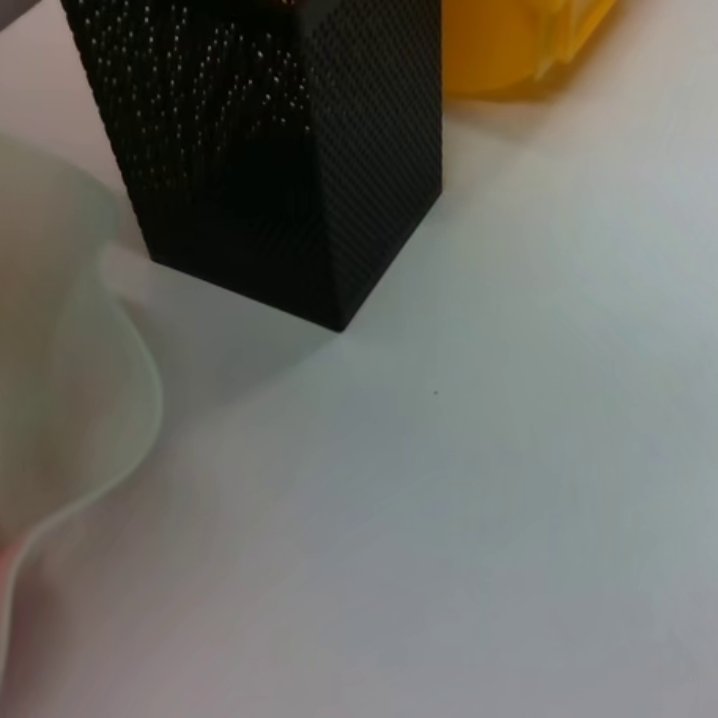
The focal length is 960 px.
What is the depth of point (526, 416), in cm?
26.7
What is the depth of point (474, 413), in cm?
26.7
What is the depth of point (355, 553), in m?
0.241
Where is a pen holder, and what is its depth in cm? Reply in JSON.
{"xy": [266, 92], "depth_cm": 22.4}
